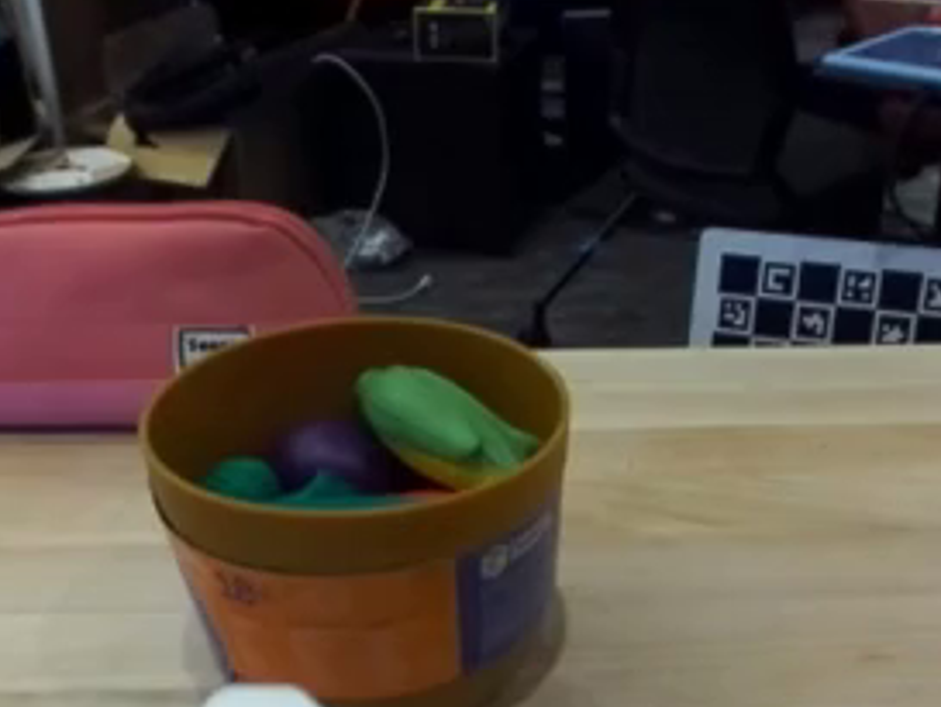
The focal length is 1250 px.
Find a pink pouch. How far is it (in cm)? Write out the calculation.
Location: (98, 315)
Opposite edges: (99, 201), (99, 429)
Apparent size = 429 - 201 = 228 px
Physical size ~ 10.6 cm
Depth = focal length * physical size / apparent size = 1250 * 10.6 / 228 = 58.1 cm
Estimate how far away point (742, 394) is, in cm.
63.5
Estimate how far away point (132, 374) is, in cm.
59.3
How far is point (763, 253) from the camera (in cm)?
165.3
